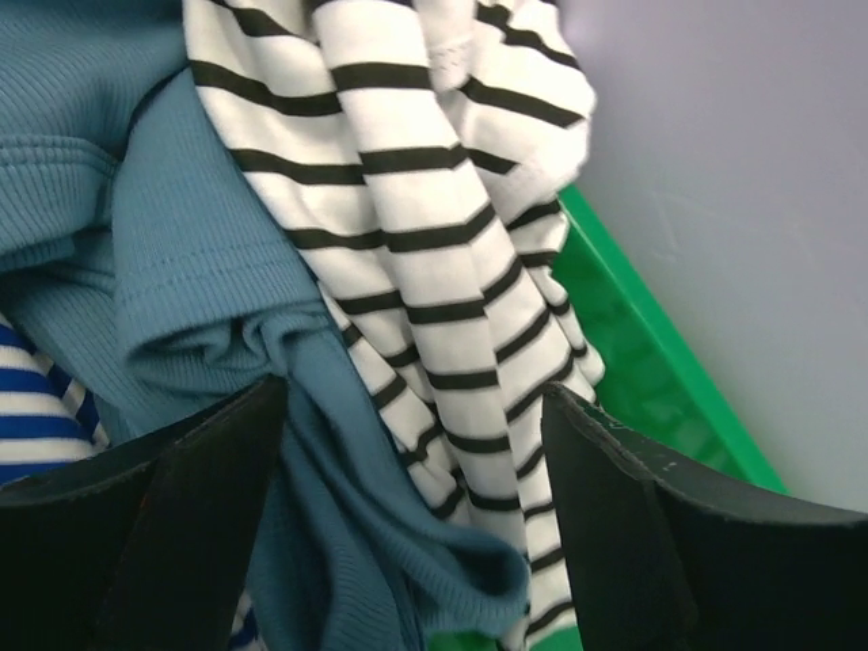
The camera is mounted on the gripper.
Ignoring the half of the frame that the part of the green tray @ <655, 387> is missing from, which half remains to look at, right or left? Right
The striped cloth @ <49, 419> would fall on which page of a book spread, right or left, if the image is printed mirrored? Right
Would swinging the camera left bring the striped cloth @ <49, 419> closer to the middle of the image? Yes
